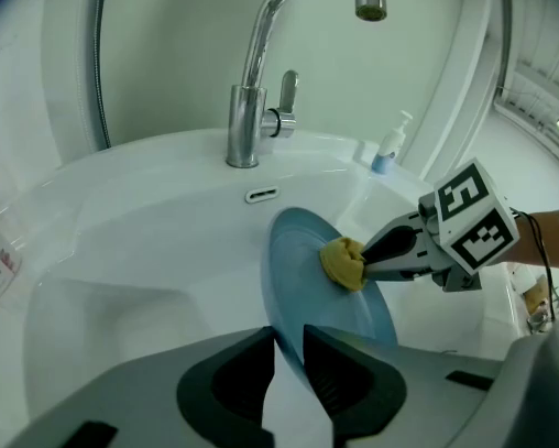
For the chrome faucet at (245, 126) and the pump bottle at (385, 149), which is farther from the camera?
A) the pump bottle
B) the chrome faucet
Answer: A
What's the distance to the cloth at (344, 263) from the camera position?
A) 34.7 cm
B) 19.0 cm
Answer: B
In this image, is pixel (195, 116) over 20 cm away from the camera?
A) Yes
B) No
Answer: A
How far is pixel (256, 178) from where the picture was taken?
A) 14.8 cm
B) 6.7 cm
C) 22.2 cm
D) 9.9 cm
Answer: C
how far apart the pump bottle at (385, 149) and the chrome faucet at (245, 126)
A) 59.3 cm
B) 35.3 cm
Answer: B
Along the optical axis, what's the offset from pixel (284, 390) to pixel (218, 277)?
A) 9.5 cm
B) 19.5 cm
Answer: A
